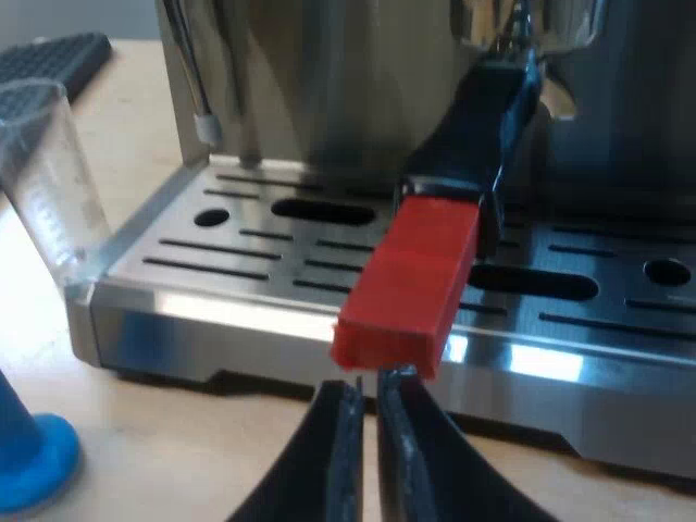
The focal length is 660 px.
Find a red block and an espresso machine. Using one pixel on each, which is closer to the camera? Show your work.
Red block: pixel (397, 314), depth ≈ 13.7 cm
Espresso machine: pixel (308, 98), depth ≈ 35.6 cm
Comparison: 13.7 < 35.6
Closer to the camera: red block
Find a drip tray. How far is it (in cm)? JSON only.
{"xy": [571, 343], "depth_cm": 26.2}
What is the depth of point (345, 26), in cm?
32.6
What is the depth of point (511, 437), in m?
0.296
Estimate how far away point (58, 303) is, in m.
0.396
